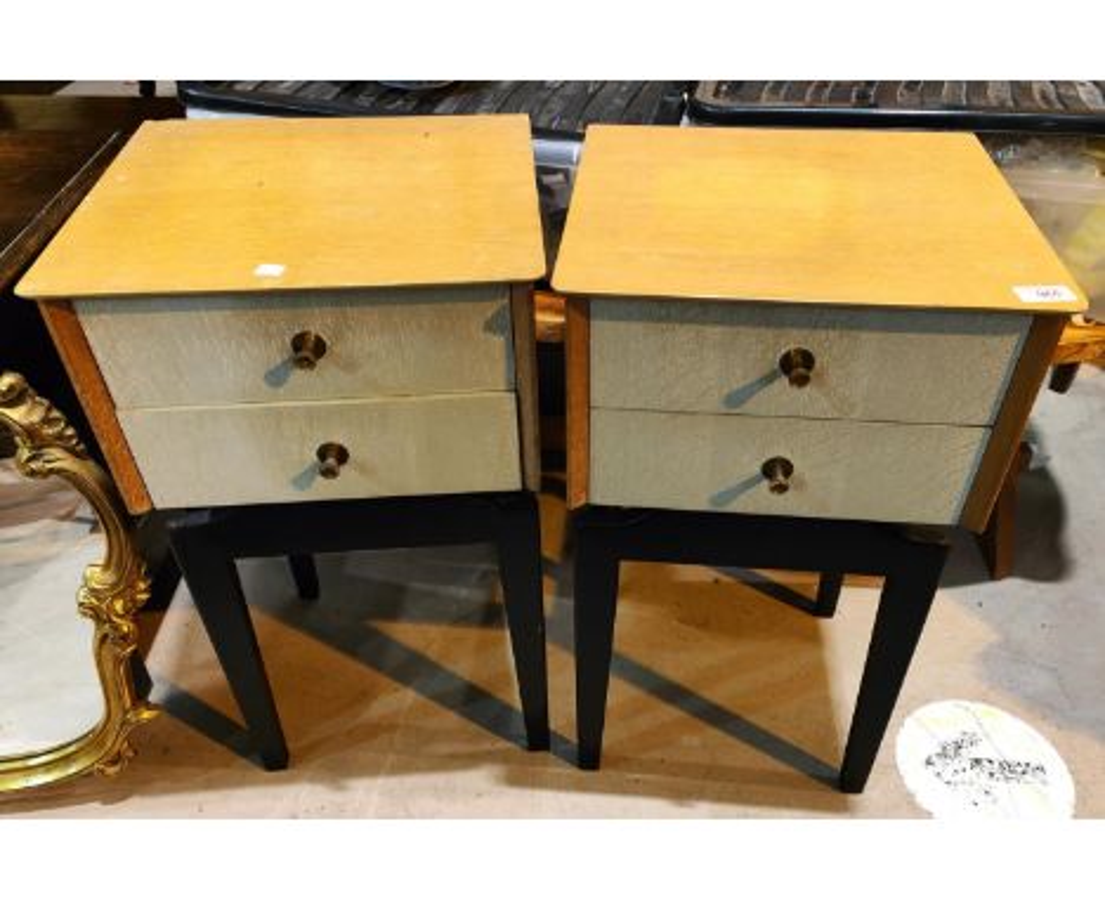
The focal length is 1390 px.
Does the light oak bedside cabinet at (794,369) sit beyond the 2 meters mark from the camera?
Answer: no
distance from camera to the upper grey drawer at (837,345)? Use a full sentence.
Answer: The estimated depth of the upper grey drawer at (837,345) from the camera is 1.20 meters.
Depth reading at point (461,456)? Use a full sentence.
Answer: The camera is separated from point (461,456) by 1.32 meters.
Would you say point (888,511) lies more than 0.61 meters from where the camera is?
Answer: yes
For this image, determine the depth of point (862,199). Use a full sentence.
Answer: The depth of point (862,199) is 1.31 meters.
